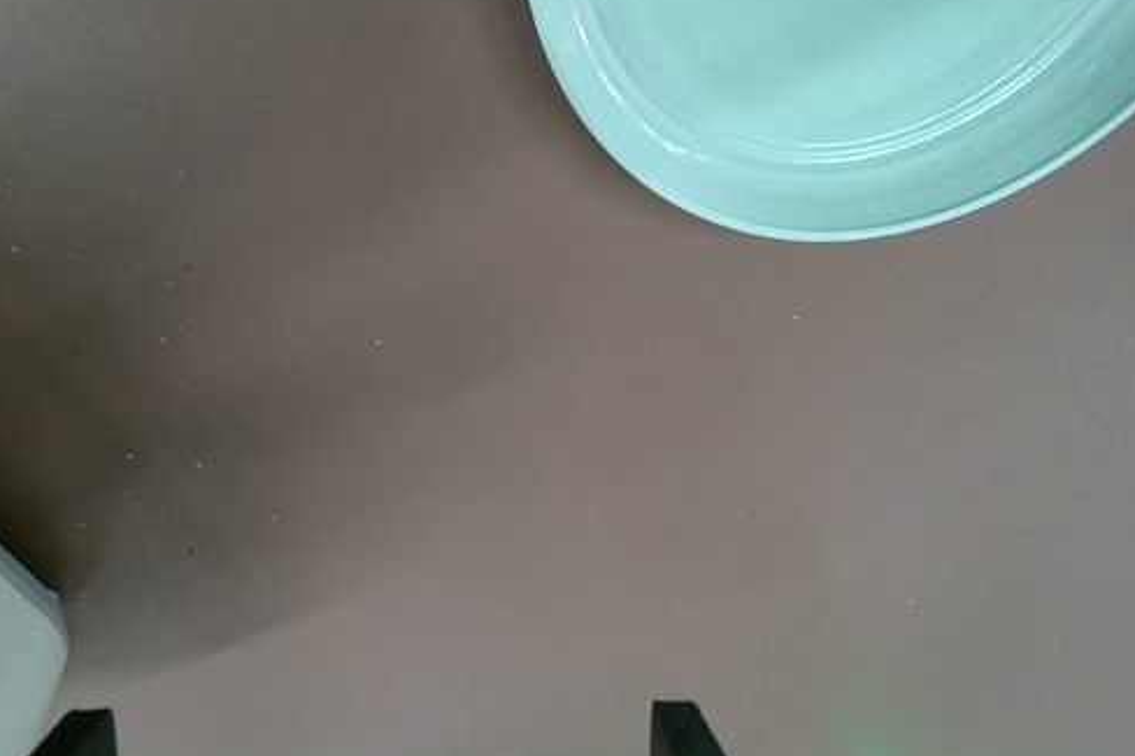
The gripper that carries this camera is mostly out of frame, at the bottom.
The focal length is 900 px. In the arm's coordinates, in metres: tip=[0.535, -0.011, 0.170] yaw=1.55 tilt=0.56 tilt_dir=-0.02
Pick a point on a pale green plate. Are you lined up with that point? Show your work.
Pale green plate: pixel (836, 26)
Going straight down, the gripper lands at: (413, 250)
Gap right in the image ≈ 0.124 m
Gap up in the image ≈ 0.074 m
Image right, in the arm's axes = (cos(yaw), sin(yaw)) = (cos(1.55), sin(1.55)) = (0.021, 1.000)
Image up, in the arm's axes = (-sin(yaw), cos(yaw)) = (-1.000, 0.021)
Move = gap right × image right + gap up × image up = 0.124 × (0.021, 1.000) + 0.074 × (-1.000, 0.021) = (-0.071, 0.126) m
New position = tip + move = (0.535, -0.011) + (-0.071, 0.126) = (0.464, 0.115) m
Length of the move = √((-0.071)² + 0.126²) = 0.145 m
Lined up (within 0.02 m)? 0.145 ≥ 0.02, so no
